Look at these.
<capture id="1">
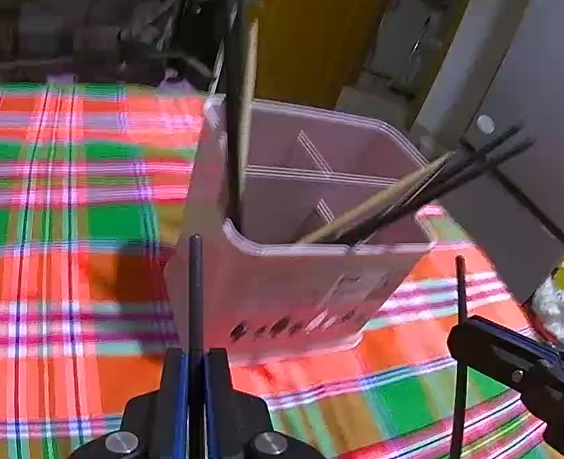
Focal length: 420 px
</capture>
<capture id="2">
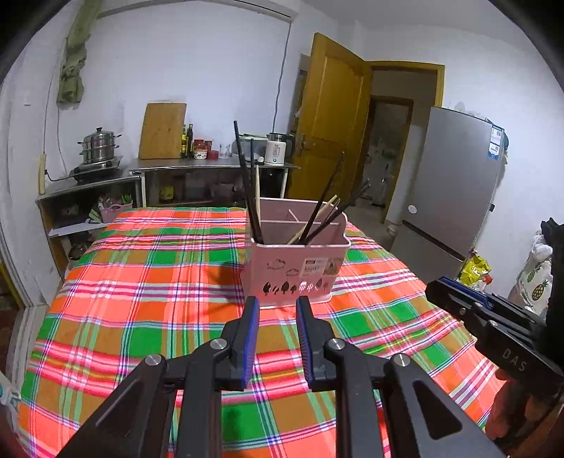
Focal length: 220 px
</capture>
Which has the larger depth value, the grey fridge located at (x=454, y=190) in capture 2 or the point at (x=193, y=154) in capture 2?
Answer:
the point at (x=193, y=154) in capture 2
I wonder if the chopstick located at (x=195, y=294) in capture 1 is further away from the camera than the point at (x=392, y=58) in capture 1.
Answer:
no
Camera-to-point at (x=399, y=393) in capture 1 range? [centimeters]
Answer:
29.9 cm
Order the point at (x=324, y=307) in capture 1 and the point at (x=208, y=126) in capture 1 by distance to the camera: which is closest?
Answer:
the point at (x=208, y=126) in capture 1
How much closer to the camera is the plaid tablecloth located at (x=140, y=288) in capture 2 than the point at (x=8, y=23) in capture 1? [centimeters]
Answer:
80.7 cm
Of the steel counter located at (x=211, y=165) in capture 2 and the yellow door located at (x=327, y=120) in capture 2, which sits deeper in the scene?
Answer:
the yellow door
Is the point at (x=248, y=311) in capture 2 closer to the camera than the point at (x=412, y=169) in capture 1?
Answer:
yes
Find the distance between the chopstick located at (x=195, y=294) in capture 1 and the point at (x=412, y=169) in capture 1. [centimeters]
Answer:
20.3 cm
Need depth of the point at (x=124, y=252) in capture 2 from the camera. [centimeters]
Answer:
35.5 cm
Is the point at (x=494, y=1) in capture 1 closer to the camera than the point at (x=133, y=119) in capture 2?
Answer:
no
